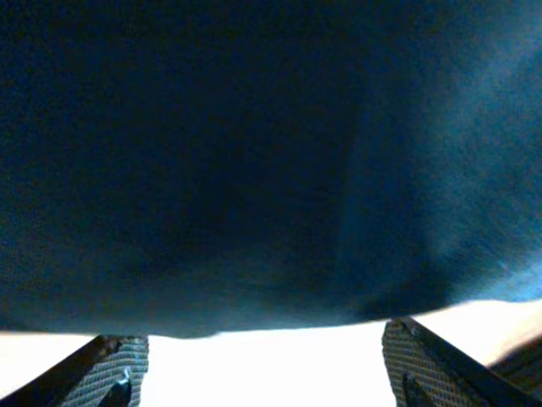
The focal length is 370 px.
TCP correction for the black garment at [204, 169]: Left by 0.01 m, up by 0.04 m.
depth of the black garment: 0.08 m.
